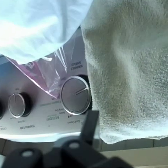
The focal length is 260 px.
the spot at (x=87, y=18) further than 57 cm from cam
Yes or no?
No.
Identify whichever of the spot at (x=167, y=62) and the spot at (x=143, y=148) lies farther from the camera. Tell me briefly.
That would be the spot at (x=143, y=148).
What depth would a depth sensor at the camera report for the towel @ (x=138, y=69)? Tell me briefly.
About 37.0 cm from the camera.
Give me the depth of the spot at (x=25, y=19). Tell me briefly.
The camera is 34.6 cm from the spot at (x=25, y=19).
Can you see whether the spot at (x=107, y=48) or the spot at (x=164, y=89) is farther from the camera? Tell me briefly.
That would be the spot at (x=107, y=48).
